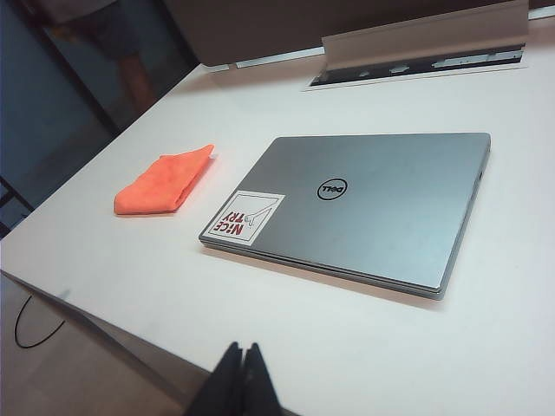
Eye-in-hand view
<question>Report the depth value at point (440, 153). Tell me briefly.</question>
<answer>From the lens, point (440, 153) is about 47.4 cm away.</answer>
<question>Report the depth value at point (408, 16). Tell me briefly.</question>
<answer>From the lens, point (408, 16) is about 73.4 cm away.</answer>
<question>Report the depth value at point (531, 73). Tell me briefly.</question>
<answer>From the lens, point (531, 73) is about 55.3 cm away.</answer>
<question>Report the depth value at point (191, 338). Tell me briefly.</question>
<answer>From the lens, point (191, 338) is about 44.3 cm away.</answer>
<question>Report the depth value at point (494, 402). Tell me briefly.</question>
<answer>From the lens, point (494, 402) is about 28.6 cm away.</answer>
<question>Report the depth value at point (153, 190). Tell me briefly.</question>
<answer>From the lens, point (153, 190) is about 71.4 cm away.</answer>
